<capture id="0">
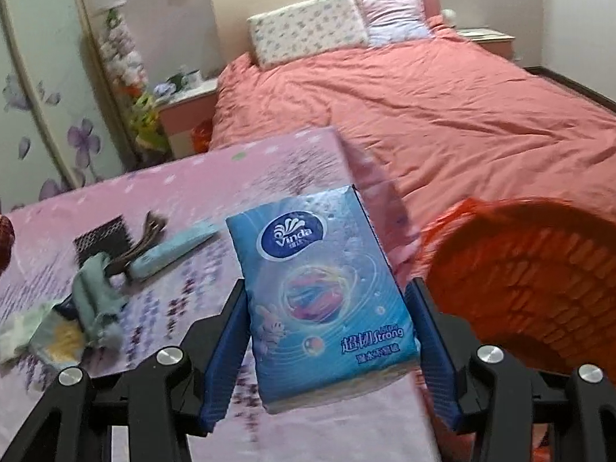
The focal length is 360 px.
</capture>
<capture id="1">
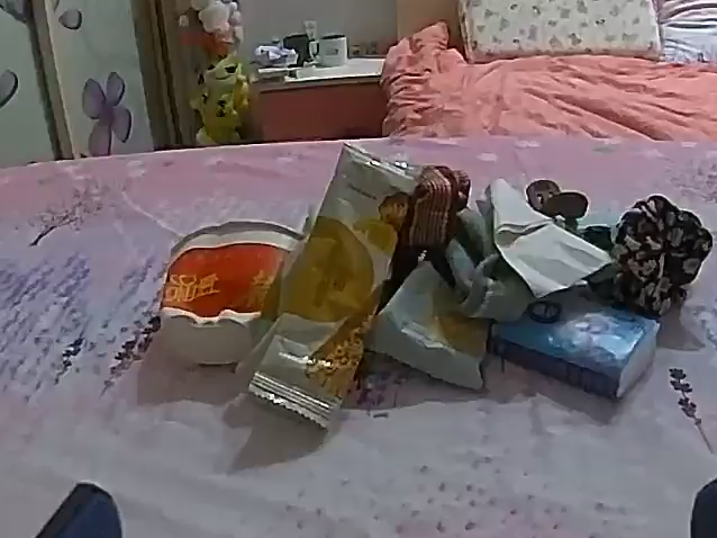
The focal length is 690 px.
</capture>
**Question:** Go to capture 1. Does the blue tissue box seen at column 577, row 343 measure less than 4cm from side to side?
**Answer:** no

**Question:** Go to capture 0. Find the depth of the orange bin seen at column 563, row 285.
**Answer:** The camera's distance to the orange bin seen at column 563, row 285 comes out to 35.3cm.

